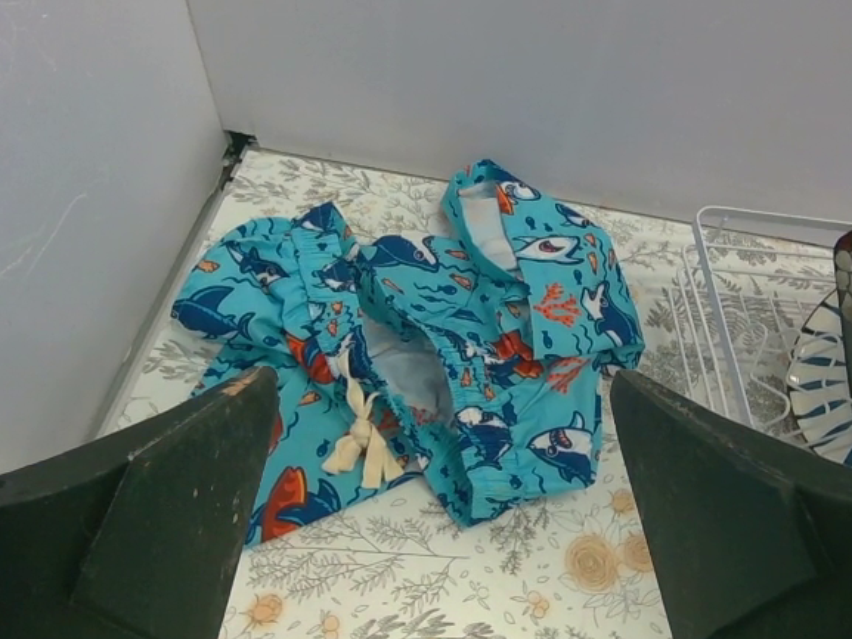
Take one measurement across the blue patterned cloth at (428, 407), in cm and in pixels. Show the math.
Actual span ~ 25.6 cm
Edges: (384, 237), (459, 522)
Span in the image = sqrt((459 - 384)**2 + (522 - 237)**2) = 295 px
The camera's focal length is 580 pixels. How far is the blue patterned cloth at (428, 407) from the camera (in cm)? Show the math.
Distance = focal length * actual span / span in the image = 580 * 25.6 / 295 = 50.3 cm
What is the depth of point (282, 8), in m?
0.516
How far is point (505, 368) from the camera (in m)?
0.460
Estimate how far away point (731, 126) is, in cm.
55.8
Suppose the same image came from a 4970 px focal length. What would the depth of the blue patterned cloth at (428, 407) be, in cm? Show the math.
Distance = focal length * actual span / span in the image = 4970 * 25.6 / 295 = 431.3 cm
